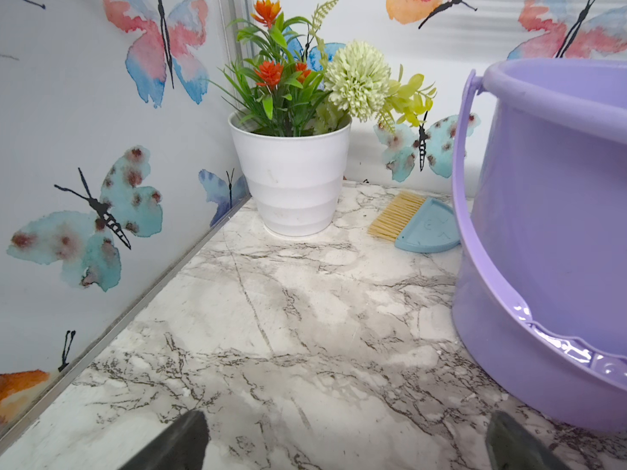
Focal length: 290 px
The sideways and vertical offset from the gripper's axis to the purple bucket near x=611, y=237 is 10.5 cm to the right and 4.5 cm up.
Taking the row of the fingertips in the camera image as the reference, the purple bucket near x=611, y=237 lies above it.
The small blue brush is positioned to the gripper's right.
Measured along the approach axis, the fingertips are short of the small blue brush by 27.6 cm.
